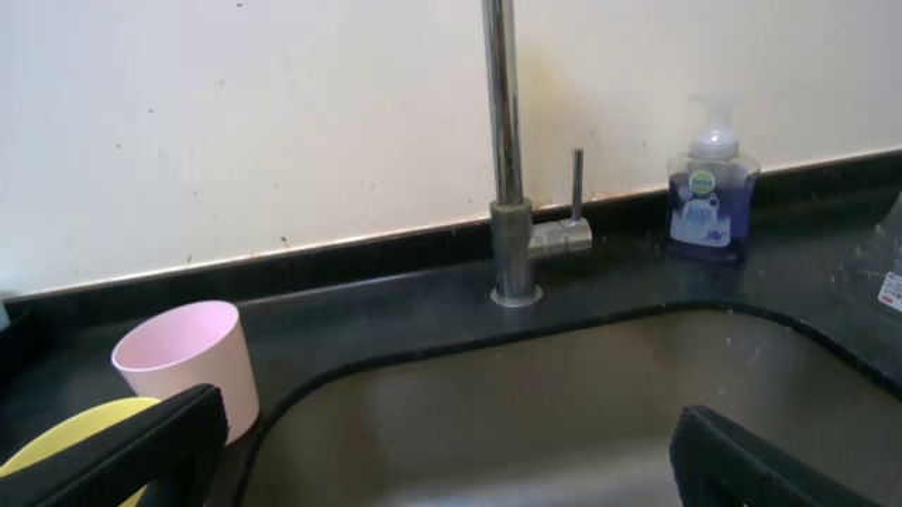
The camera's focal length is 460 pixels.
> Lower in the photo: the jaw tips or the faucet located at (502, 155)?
The jaw tips.
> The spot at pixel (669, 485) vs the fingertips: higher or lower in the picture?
Lower.
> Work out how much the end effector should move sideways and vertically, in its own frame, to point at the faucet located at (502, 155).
4.0 centimeters right / 3.7 centimeters down.
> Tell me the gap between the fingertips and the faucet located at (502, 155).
32.3 centimeters.
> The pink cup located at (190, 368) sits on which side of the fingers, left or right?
Left.
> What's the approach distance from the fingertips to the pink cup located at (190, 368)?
14.3 centimeters.
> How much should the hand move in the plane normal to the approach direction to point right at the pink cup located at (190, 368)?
16.4 centimeters left / 12.2 centimeters down.
